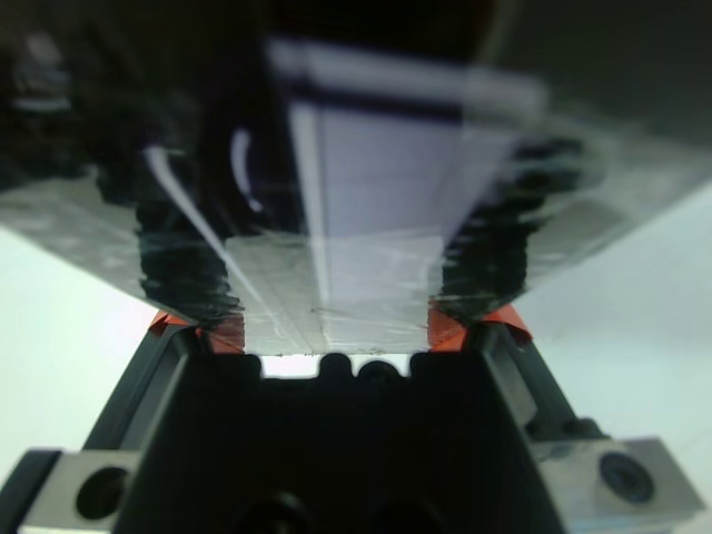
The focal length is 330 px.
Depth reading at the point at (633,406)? 14.5 cm.
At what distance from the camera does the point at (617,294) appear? 13.5 cm.
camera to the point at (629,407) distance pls 14.5 cm.
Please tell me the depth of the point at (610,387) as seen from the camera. 14.4 cm.
